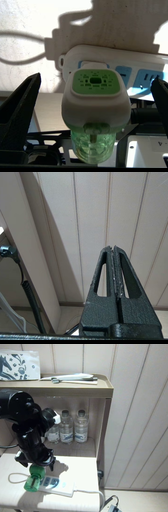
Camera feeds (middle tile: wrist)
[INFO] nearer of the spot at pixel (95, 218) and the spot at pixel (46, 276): the spot at pixel (95, 218)
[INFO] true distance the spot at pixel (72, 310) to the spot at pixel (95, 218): 67.6cm
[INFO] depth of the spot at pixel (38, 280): 65.3cm
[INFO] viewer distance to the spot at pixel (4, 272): 84.4cm
